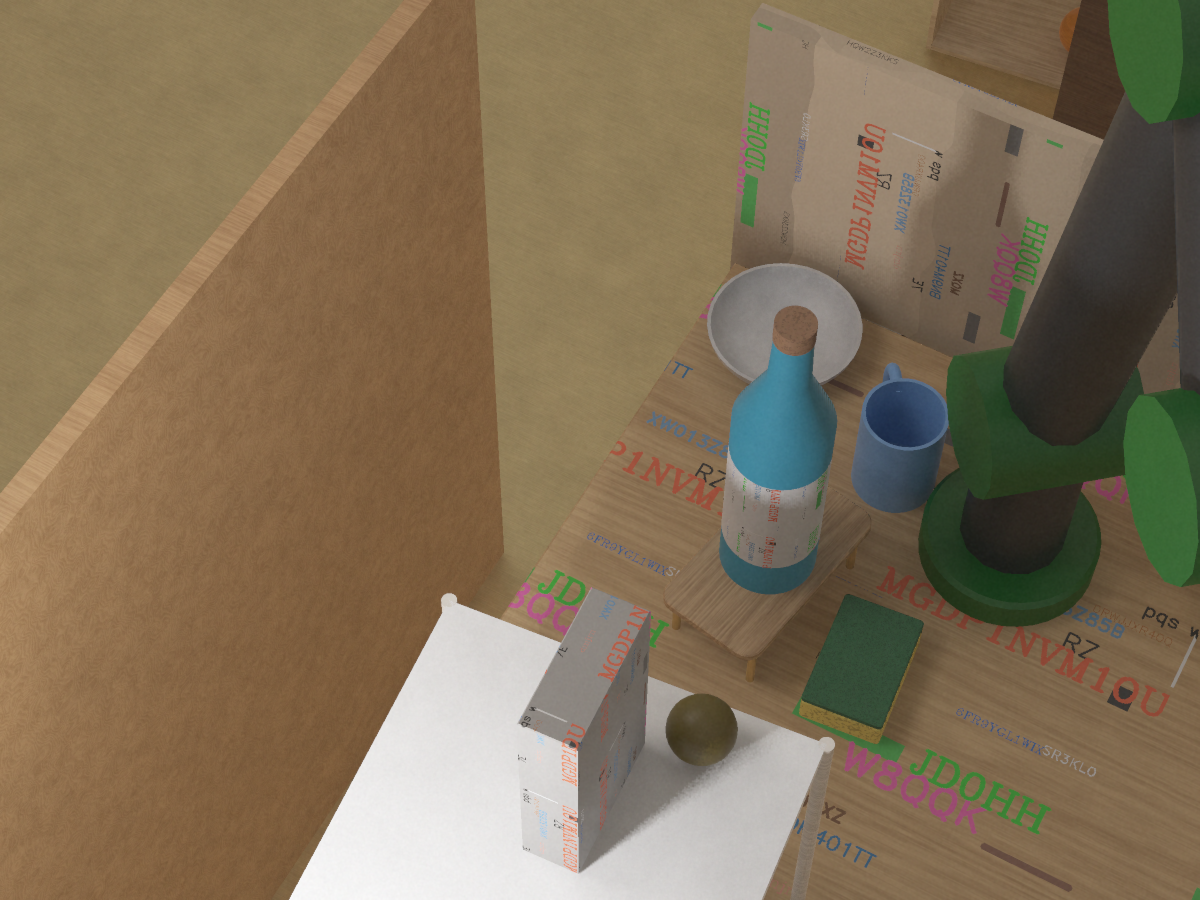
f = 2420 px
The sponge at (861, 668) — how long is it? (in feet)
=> 0.3 ft
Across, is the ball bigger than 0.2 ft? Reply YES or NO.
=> NO
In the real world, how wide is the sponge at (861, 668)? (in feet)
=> 0.2 ft
